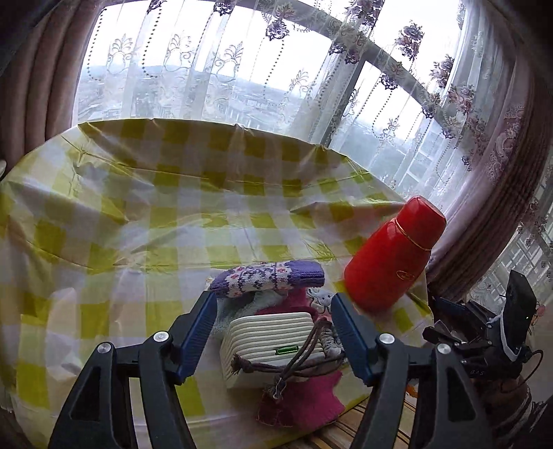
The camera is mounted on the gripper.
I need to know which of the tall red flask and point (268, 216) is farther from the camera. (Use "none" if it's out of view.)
Point (268, 216).
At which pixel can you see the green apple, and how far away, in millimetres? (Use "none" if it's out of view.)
none
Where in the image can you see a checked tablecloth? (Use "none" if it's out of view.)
(144, 221)
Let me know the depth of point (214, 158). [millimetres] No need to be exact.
493 millimetres.
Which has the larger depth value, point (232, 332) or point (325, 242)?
Point (325, 242).
